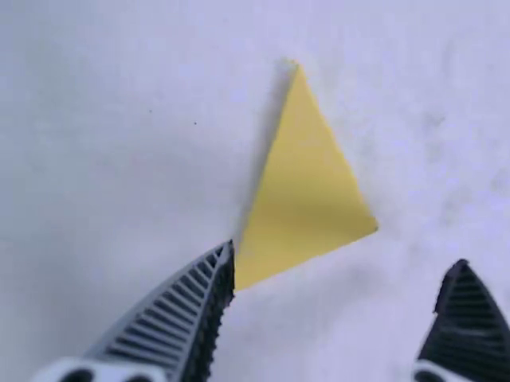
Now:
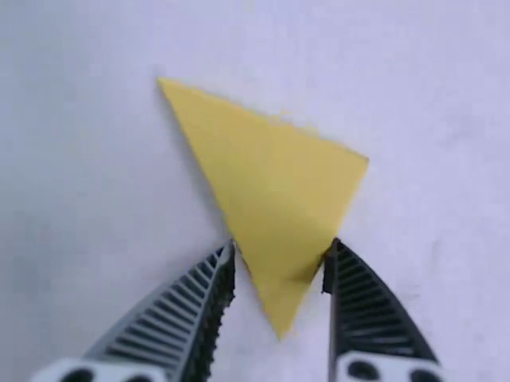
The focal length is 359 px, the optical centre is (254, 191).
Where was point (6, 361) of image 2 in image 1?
[40, 216]
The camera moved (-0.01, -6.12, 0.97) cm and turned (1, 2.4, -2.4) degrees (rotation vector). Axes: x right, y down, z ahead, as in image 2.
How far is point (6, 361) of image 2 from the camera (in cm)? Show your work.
Same point in image 1: (40, 216)
Lens distortion: small
Corrected for the turn = (40, 216) rotated by (-1, -2.4, 2.4) degrees = (18, 213)
Disparity in y = 213 - 361 = -148 px
Pixels from centre = 213 - 191 = 22 px
Depth = (focal length · move down - pixels from centre · move ahead) / disparity = (359 · (-6.12) - 22 · 0.97) / (-148) = (-2197.08 - 21.34) / (-148) = -2218.42 / (-148) = 15.0 cm
